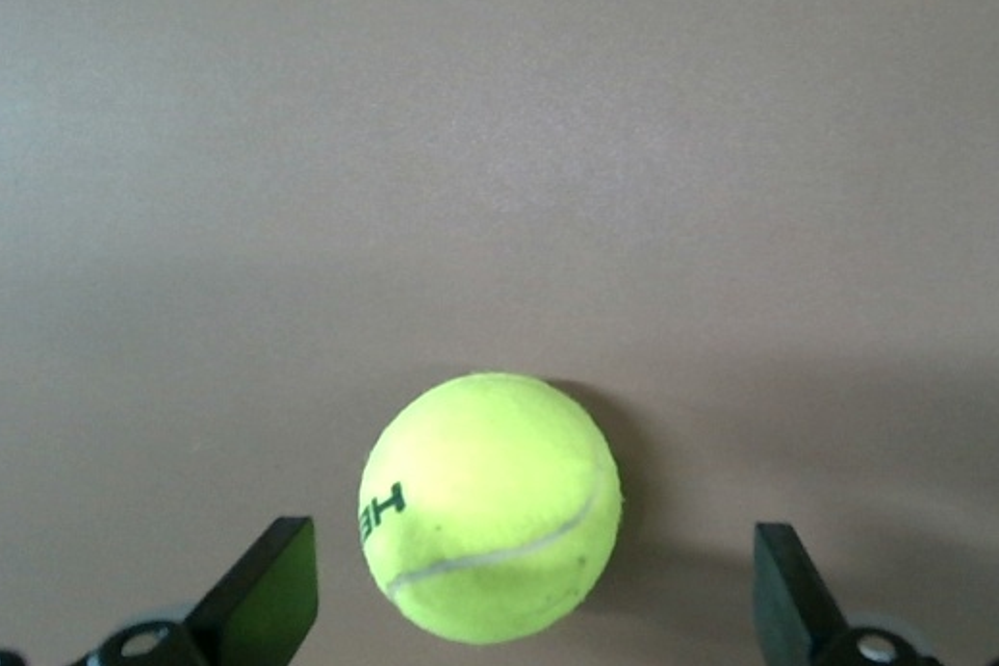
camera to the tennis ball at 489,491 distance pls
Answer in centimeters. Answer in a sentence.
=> Relative to the camera, the tennis ball at 489,491 sits at a depth of 16.1 cm.
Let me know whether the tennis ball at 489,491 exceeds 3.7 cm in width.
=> yep
